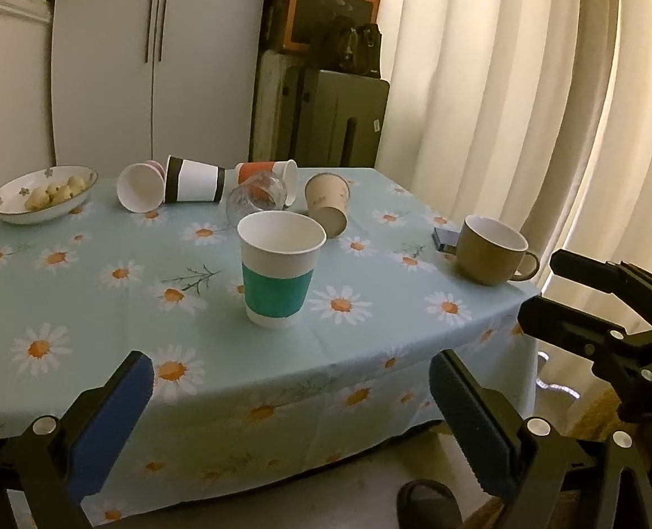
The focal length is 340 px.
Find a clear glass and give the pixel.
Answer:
(256, 201)

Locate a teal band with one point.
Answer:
(277,295)

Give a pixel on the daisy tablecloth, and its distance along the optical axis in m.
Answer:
(69, 299), 0.285 m

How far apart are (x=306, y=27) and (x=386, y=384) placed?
1.42m

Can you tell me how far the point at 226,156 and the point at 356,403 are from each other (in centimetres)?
158.6

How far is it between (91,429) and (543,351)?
1173 millimetres

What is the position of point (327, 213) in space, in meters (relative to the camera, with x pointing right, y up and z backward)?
(0.003, 0.068, -0.460)

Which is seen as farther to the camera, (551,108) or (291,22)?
(291,22)

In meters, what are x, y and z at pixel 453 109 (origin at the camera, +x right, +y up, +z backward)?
(0.459, 0.539, -1.077)

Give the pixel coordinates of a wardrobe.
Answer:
(158, 25)

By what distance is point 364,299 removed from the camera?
0.38 metres

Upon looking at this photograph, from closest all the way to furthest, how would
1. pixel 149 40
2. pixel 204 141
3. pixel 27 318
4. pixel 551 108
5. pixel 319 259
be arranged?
pixel 27 318
pixel 319 259
pixel 551 108
pixel 149 40
pixel 204 141

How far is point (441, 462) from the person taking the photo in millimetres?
628

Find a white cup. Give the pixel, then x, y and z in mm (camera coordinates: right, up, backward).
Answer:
(140, 187), at (-271, 114, -446)

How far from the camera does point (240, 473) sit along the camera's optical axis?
0.34 metres

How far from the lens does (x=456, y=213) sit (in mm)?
1166

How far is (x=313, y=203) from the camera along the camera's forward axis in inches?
18.72

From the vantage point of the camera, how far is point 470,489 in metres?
0.57

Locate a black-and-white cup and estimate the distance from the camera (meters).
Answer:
(194,180), 0.480 meters

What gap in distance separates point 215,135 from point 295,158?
49.7 cm

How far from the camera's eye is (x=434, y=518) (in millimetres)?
467

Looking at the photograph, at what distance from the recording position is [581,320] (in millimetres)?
120

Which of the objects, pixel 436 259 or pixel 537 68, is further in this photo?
pixel 537 68
